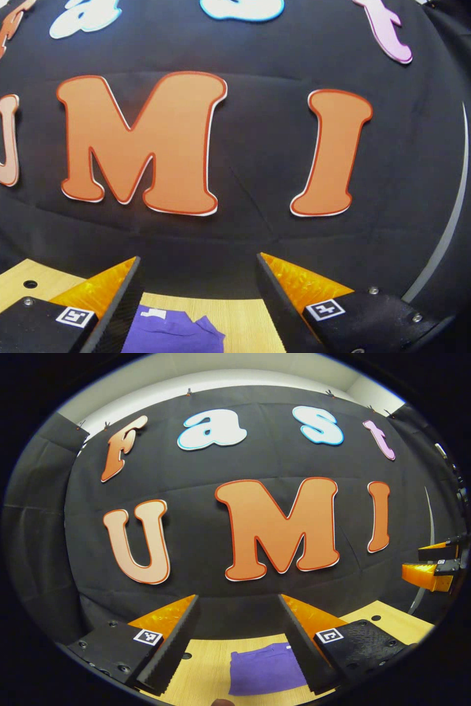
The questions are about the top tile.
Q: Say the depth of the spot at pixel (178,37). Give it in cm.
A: Depth: 32.8cm.
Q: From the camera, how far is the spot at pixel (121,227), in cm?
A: The spot at pixel (121,227) sits about 44.4cm away.
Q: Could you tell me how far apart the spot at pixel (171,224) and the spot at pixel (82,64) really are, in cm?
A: My estimate is 43.5cm.
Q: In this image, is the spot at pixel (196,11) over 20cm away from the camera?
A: Yes
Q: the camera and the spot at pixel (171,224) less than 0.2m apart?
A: No
